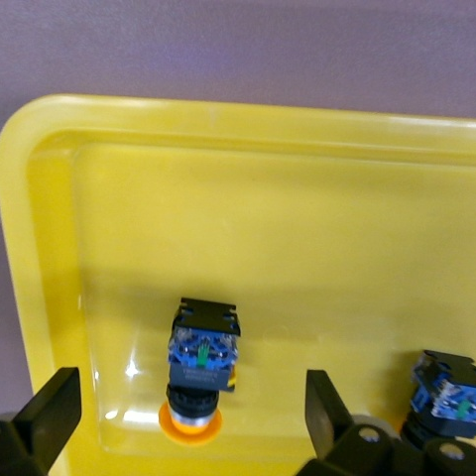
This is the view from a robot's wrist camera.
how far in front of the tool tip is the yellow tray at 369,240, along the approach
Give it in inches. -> It's 1.9 in.
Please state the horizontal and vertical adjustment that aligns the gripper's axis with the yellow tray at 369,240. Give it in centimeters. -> You'd move 9.0 cm to the right and 5.4 cm up.
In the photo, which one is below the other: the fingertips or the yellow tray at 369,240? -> The fingertips appear below the yellow tray at 369,240 in the photo.
